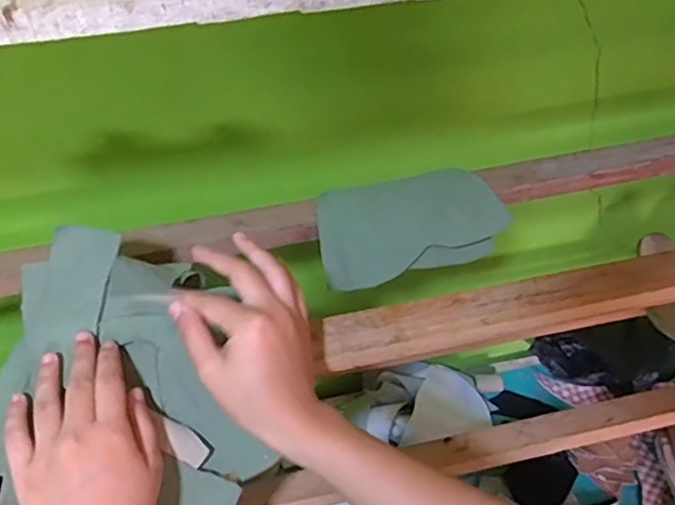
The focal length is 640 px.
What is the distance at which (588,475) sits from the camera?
33.40 inches

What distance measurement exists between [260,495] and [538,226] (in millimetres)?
561

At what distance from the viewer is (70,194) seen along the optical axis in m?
0.720

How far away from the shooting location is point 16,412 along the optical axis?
40.2 cm

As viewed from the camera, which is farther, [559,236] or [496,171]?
[559,236]

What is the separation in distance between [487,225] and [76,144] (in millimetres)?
435

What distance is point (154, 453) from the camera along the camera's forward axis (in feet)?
1.317

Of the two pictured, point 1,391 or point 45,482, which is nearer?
point 45,482

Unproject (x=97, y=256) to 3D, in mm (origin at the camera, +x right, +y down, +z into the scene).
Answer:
(-170, 4, 462)

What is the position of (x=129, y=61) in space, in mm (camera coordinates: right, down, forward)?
(-205, -187, 664)

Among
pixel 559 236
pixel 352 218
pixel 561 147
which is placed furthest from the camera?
pixel 559 236

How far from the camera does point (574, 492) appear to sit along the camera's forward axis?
0.832 metres

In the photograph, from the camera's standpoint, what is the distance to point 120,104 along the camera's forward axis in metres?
0.684

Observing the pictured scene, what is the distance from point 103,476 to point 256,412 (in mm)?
95

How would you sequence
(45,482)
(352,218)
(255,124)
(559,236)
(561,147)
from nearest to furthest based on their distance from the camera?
(45,482)
(352,218)
(255,124)
(561,147)
(559,236)

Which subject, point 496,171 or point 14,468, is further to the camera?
point 496,171

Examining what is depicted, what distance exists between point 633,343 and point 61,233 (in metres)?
0.803

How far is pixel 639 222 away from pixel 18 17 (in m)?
0.861

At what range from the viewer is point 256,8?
12.77 inches

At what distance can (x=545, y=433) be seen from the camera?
2.031 feet

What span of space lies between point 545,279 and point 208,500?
31.2 cm

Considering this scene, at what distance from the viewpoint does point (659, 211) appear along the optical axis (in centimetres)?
94.4

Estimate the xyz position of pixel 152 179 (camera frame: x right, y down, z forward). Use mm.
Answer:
(-206, -80, 736)
